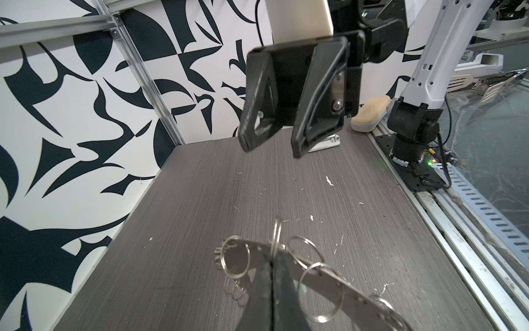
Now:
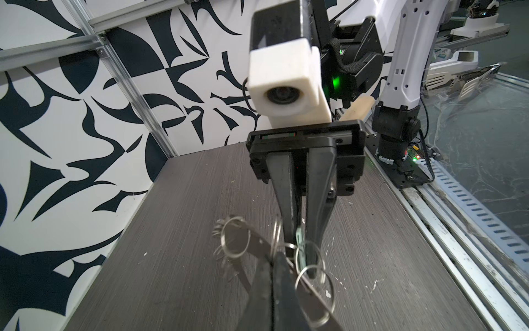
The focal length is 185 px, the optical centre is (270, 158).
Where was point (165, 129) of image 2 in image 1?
[174, 116]
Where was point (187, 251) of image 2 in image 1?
[192, 239]
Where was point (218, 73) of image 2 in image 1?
[231, 62]
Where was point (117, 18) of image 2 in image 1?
[132, 0]
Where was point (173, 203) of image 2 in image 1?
[179, 190]
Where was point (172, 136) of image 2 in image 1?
[180, 124]
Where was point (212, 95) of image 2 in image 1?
[223, 84]
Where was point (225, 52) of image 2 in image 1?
[239, 40]
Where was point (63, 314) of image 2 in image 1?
[69, 291]
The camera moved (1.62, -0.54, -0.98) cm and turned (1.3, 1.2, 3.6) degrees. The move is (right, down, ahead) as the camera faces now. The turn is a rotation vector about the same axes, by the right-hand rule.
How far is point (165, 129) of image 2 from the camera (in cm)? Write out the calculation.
Match in image 1: (174, 116)
Lens distortion: small
With the camera's turn undone = (174, 116) rotated by (-1.3, -1.2, -3.6) degrees = (167, 126)
Parallax in y = 126 − 129 = -3 px, too small to triangulate
Depth by eye ≈ 76.6 cm
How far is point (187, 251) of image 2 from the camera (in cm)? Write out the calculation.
Match in image 1: (192, 239)
Lens distortion: small, but non-square pixels can throw off triangulation
Depth by eye ≈ 42.6 cm
